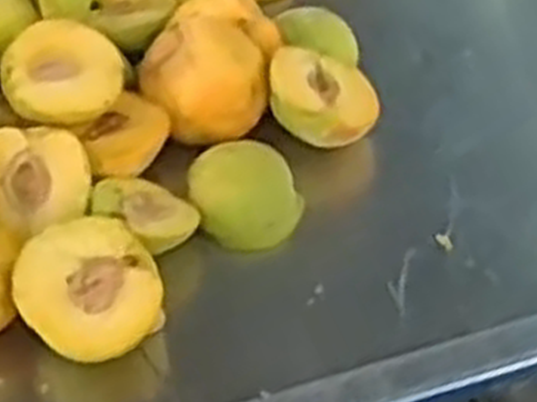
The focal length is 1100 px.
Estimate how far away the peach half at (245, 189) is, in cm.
58.0
